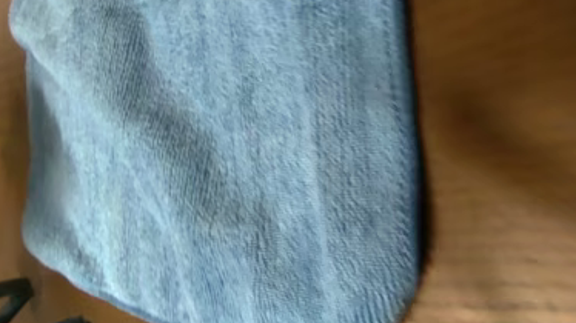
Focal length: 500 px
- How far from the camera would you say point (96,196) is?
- 11.1 inches
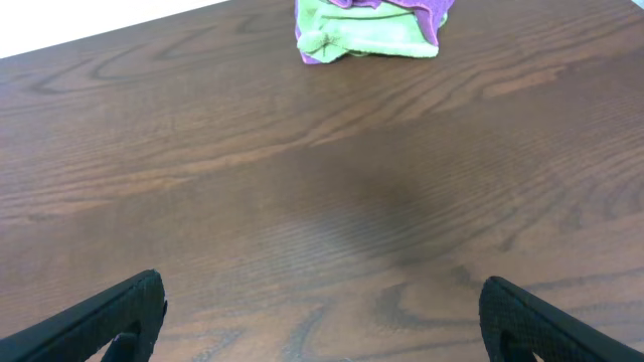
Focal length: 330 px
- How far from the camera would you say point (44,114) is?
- 18.5 inches
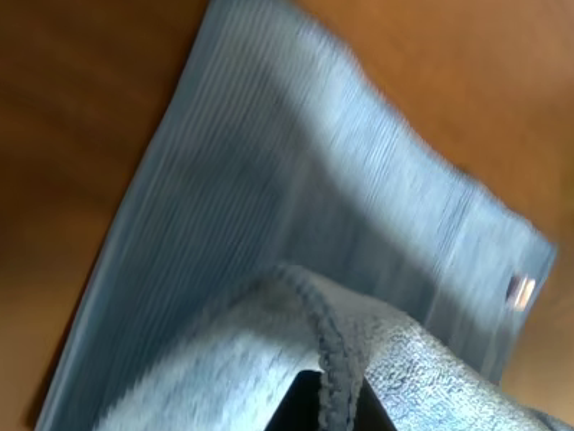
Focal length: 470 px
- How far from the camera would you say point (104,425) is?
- 5.2 inches
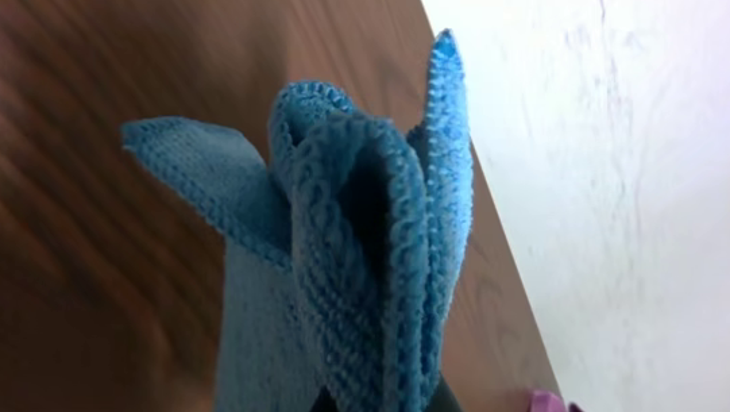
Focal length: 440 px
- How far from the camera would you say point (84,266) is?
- 7.0 inches
